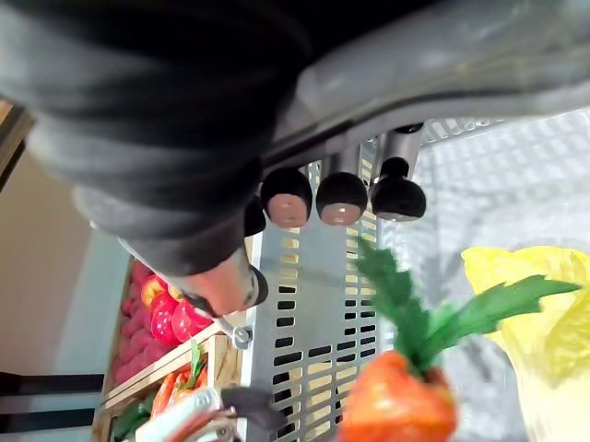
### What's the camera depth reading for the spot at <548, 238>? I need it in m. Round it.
0.21

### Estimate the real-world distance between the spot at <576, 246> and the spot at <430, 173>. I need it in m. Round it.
0.13

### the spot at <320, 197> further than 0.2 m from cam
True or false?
False.

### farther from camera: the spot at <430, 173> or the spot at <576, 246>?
spot at <430, 173>

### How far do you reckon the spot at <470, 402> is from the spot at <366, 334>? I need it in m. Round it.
0.09

